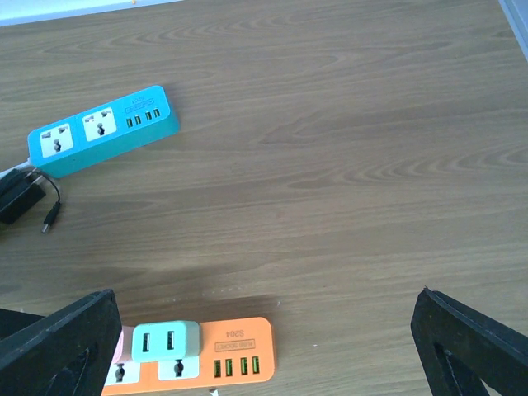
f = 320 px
> In m, what is the displacement from the camera's optical center to the black adapter? Use the axes x right, y down, z forward.
[-0.257, -0.006, 0.336]
> Describe the orange power strip's position with the gripper's fingertips as the reference point: three values x, y, z in m, camera axes x right, y down, z forward.
[-0.023, 0.093, 0.165]
